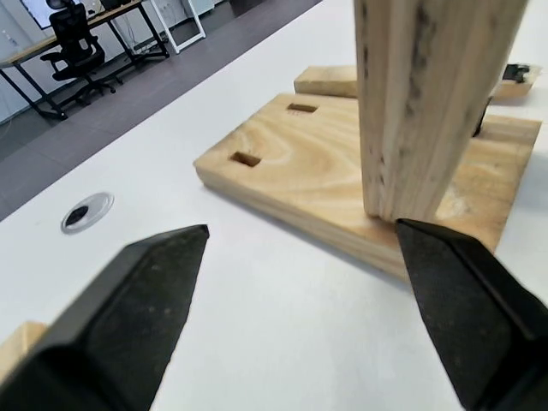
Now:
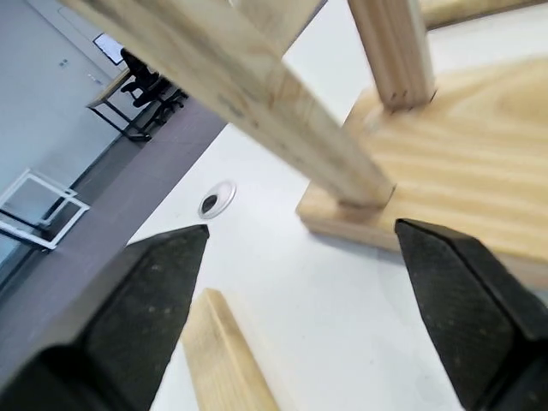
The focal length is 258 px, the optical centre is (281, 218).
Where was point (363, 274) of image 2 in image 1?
[198, 323]
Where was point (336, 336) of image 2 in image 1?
hidden
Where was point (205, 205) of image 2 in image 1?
[71, 217]
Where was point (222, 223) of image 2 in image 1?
[83, 242]
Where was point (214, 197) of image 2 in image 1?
[85, 209]
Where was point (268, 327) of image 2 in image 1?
hidden
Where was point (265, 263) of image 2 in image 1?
hidden
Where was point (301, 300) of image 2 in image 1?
hidden
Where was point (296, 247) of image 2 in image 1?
hidden
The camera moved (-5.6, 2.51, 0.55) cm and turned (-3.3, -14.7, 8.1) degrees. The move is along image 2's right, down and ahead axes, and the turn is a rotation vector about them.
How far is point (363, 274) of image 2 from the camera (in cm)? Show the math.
In image 1: (198, 323)
Lens distortion: small
With the camera's turn undone = (198, 323) rotated by (3.3, 14.7, -8.1) degrees = (281, 308)
Disparity in x = 281 - 363 = -82 px
Pixels from centre = 281 - 281 = 0 px
Depth = (focal length * move right - pixels from centre * move ahead) / disparity = (258 * (-5.6) - 0 * 0.55) / (-82) = (-1444.8 - 0) / (-82) = -1444.8 / (-82) = 17.6 cm
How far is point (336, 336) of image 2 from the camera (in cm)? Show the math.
In image 1: hidden, so can't triangulate
Estimated depth ≈ 16.6 cm
